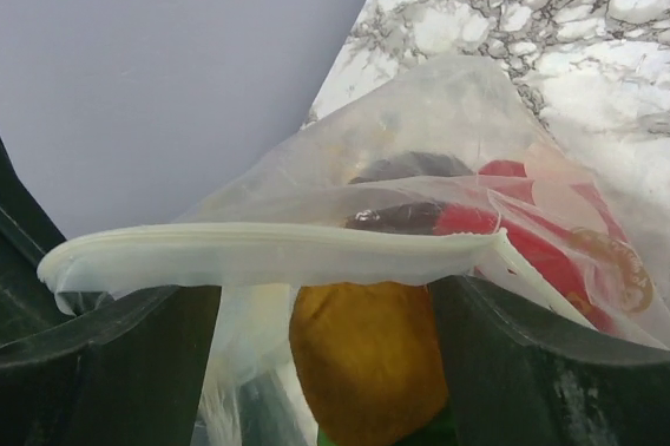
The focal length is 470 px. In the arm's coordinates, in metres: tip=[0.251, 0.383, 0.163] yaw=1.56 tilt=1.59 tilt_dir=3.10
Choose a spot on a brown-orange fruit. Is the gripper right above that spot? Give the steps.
Brown-orange fruit: at (353, 353)
Spot straight below the gripper: (571, 368)
Offset right in the picture: about -0.007 m
Offset up in the picture: about -0.024 m, after correcting for the viewing angle (in raw pixels, the point is above the landing spot)
Picture right, in the arm's axes = (cos(yaw), sin(yaw)) = (cos(1.56), sin(1.56)) = (0.011, 1.000)
Picture up, in the arm's axes = (-sin(yaw), cos(yaw)) = (-1.000, 0.011)
Move = offset right * picture right + offset up * picture up = -0.007 * (0.011, 1.000) + (-0.024) * (-1.000, 0.011) = (0.024, -0.007) m
Goal = tip + move = (0.251, 0.383) + (0.024, -0.007) = (0.275, 0.376) m
Distance to move = sqrt(0.024^2 + (-0.007)^2) = 0.025 m
Lined up (within 0.02 m)? 0.025 >= 0.02, so no
